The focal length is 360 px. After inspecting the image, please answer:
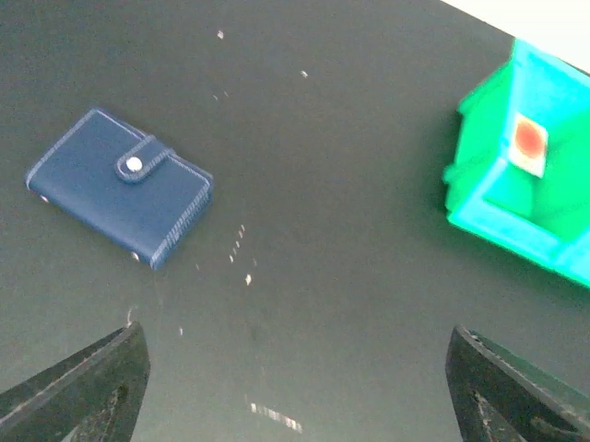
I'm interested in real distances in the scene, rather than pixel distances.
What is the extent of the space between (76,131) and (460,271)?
1.126 feet

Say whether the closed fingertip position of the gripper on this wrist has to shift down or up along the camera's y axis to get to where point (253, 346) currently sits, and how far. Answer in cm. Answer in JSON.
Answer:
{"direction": "down", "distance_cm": 5.9}

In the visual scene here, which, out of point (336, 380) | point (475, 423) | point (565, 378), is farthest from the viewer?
point (565, 378)

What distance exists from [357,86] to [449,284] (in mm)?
217

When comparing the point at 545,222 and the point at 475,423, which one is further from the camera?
the point at 545,222

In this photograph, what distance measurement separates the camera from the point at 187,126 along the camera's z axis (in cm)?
30.6

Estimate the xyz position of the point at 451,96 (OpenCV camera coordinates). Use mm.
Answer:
(175, -144, 405)

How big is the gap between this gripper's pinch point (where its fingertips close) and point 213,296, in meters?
0.188

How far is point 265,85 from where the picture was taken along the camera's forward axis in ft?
1.117

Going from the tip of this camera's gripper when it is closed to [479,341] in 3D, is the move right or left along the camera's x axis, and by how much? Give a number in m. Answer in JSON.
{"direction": "right", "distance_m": 0.042}

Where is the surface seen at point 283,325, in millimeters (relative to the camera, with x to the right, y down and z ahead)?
(-9, 79, 280)

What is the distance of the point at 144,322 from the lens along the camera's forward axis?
25.4 cm

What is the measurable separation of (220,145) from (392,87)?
0.653 feet

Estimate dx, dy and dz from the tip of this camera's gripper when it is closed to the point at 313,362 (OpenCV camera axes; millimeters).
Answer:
(13, 74, 183)

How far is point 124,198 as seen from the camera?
255 mm

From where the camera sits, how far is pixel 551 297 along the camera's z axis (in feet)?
1.187

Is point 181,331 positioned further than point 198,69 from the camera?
No

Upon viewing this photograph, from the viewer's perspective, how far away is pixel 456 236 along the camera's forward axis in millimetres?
351

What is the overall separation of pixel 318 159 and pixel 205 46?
0.150 meters

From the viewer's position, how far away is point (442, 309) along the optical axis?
12.73 inches

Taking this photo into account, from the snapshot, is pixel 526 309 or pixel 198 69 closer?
pixel 198 69

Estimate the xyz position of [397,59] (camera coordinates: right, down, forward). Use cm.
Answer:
(11.4, -18.3, 40.0)

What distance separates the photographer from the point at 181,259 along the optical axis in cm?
27.4

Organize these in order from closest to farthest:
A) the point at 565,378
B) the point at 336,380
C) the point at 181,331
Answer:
1. the point at 181,331
2. the point at 336,380
3. the point at 565,378

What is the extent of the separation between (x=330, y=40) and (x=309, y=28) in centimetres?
2.6

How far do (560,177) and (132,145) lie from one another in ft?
1.307

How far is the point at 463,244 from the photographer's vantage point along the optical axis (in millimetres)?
351
